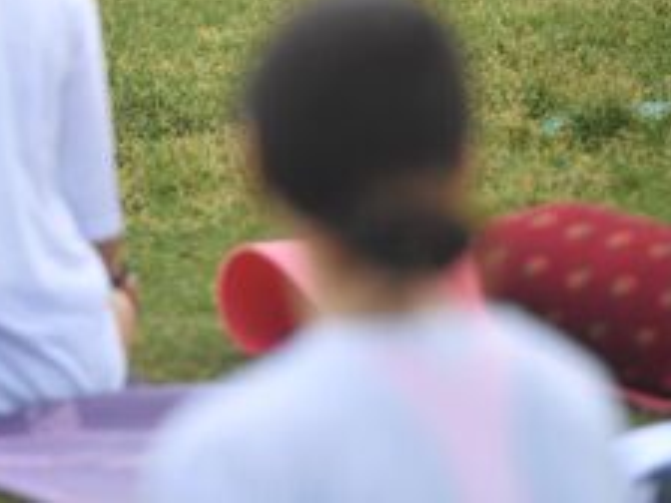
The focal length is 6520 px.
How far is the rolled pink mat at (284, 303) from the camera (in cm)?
924.2
